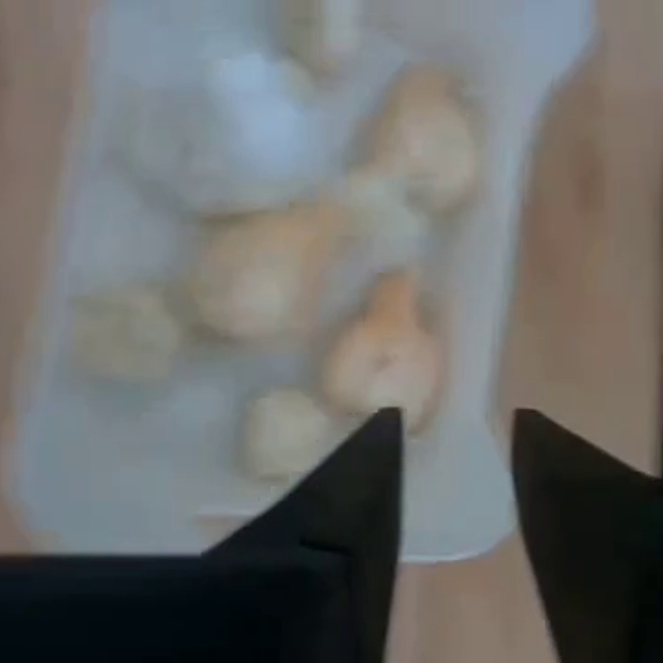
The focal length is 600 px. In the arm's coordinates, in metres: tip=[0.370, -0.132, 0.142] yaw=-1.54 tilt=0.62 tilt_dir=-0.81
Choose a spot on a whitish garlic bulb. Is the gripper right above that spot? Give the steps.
Whitish garlic bulb: at (383, 361)
Spot straight below the gripper: (270, 402)
Offset right in the image ~ 0.028 m
Offset up in the image ~ 0.015 m
Image right, in the arm's axes = (cos(yaw), sin(yaw)) = (cos(-1.54), sin(-1.54)) = (0.031, -1.000)
Image up, in the arm's axes = (-sin(yaw), cos(yaw)) = (1.000, 0.031)
Move = offset right * image right + offset up * image up = 0.028 * (0.031, -1.000) + 0.015 * (1.000, 0.031) = (0.016, -0.028) m
New position = tip + move = (0.370, -0.132) + (0.016, -0.028) = (0.386, -0.160) m
Distance to move = sqrt(0.016**2 + (-0.028)**2) = 0.032 m
Lined up (within 0.02 m)? 0.032 >= 0.02, so no
